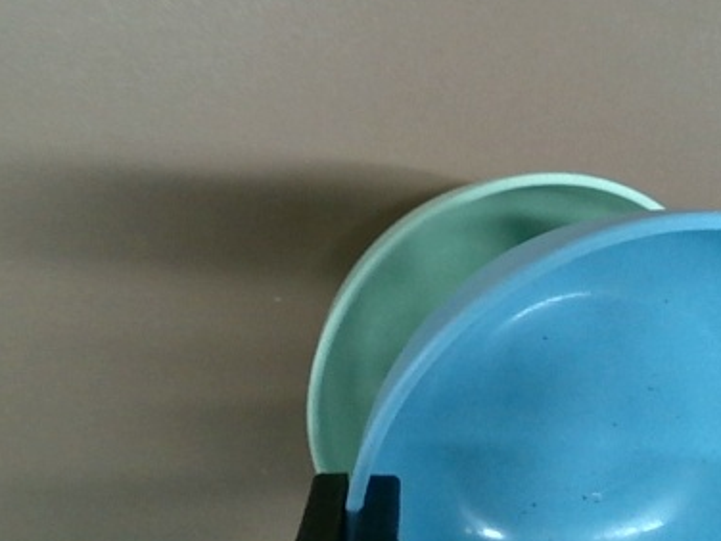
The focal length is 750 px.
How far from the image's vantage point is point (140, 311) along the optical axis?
25.3 centimetres

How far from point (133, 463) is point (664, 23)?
243mm

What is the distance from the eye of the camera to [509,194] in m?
0.220

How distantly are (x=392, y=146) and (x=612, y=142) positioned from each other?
0.082 meters

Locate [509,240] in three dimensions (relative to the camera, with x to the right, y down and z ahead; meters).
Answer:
(0.046, -0.009, 0.229)

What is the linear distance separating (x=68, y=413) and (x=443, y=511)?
14.1 centimetres

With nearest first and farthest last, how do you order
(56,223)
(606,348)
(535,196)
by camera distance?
1. (606,348)
2. (535,196)
3. (56,223)

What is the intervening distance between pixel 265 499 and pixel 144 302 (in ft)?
0.290

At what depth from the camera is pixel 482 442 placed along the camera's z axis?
0.186m

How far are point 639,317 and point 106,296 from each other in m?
0.167

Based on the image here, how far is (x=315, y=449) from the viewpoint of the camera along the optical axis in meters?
0.218

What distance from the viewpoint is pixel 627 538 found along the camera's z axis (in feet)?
0.616

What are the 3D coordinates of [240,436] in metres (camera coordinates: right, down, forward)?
(-0.043, 0.059, 0.272)

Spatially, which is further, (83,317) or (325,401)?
(83,317)

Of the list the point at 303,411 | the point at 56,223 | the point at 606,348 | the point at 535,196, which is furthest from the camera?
the point at 303,411

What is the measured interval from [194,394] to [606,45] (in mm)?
189

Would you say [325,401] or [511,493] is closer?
[511,493]

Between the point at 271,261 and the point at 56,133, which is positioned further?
the point at 271,261

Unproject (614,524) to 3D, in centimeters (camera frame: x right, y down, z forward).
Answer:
(6.5, 6.5, 18.9)

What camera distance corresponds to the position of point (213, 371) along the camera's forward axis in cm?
26.3

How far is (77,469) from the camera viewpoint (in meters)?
0.265

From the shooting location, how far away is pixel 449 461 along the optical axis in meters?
0.184

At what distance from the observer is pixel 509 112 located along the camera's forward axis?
254 mm
